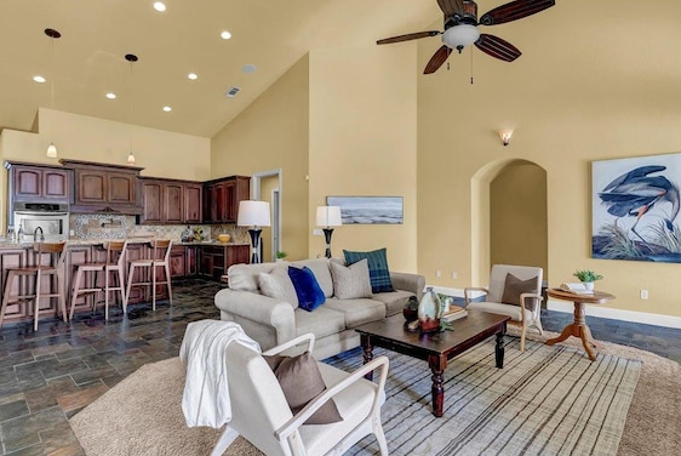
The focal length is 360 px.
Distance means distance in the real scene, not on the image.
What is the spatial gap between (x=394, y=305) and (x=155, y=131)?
7.31 meters

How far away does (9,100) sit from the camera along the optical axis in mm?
6536

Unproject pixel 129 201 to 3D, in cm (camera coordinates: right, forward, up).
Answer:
(-448, 766, 56)

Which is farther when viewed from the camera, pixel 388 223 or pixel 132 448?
pixel 388 223

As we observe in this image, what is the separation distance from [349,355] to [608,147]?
14.7 ft

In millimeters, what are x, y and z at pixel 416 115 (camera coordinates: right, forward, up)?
(1468, 6865, 2170)

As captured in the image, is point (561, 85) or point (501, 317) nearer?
point (501, 317)

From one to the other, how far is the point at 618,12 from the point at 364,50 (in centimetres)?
381

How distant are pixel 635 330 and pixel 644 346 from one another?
0.67 metres

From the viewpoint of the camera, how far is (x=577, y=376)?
2.99 metres

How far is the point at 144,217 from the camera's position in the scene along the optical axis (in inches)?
315

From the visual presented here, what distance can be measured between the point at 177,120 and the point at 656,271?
9.09 metres

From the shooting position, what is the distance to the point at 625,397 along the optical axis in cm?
260

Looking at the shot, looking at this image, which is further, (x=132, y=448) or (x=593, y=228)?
(x=593, y=228)

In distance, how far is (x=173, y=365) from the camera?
10.5ft

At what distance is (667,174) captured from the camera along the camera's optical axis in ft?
14.3

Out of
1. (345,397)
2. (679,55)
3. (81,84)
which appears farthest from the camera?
(81,84)

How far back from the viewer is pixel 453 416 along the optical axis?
2.36m

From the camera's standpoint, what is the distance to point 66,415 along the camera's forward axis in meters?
2.42

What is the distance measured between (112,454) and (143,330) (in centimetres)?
254

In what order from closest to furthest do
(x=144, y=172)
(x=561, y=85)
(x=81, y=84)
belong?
(x=561, y=85) < (x=81, y=84) < (x=144, y=172)

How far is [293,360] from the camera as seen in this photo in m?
1.62

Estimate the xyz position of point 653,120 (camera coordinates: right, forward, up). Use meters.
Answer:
(4.00, 4.47, 1.37)
